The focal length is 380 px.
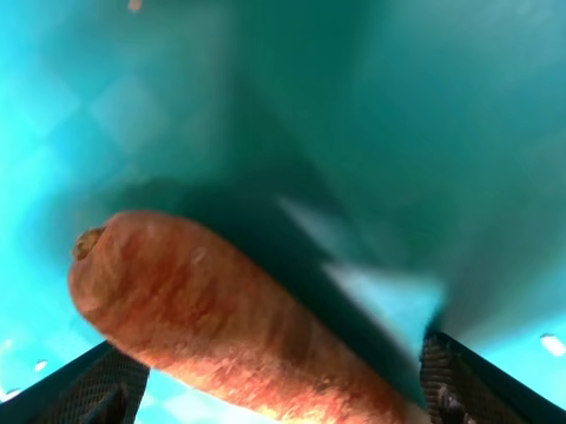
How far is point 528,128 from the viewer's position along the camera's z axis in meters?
0.069

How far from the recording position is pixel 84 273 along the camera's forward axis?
6.7 centimetres

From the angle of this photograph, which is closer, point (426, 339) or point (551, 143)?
point (551, 143)

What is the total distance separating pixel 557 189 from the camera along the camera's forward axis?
0.074 meters

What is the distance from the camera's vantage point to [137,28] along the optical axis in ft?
0.223

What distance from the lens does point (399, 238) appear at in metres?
0.083

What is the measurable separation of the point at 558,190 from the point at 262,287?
6.2 centimetres

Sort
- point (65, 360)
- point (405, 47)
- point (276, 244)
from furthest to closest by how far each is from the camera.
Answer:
point (65, 360) > point (276, 244) > point (405, 47)

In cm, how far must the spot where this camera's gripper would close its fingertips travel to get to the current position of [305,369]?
1.6

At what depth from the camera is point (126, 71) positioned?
0.071m

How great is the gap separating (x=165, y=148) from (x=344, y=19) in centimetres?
4.2

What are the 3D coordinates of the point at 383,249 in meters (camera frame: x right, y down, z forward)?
(0.022, 0.008, 0.084)

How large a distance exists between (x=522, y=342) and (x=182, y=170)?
0.091 meters

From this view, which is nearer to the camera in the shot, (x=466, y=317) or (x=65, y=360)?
(x=466, y=317)

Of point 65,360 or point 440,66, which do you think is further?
point 65,360

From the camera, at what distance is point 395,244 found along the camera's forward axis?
0.083 metres

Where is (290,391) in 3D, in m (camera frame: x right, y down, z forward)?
(0.002, 0.038, 0.080)

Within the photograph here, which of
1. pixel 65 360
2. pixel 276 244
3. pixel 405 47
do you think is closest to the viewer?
pixel 405 47

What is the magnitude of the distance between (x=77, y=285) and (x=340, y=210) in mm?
52

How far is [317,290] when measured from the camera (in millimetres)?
91

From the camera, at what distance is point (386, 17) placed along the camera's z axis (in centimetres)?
6.4

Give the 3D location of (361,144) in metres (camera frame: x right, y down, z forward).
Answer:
(0.015, -0.013, 0.074)

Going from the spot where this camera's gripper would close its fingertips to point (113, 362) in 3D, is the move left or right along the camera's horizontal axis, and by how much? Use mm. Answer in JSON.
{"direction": "left", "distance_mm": 35}

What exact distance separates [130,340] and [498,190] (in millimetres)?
76

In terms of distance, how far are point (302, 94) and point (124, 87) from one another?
3.4cm

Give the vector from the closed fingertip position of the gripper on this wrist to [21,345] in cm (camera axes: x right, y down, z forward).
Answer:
(-7.5, 0.5, 1.5)
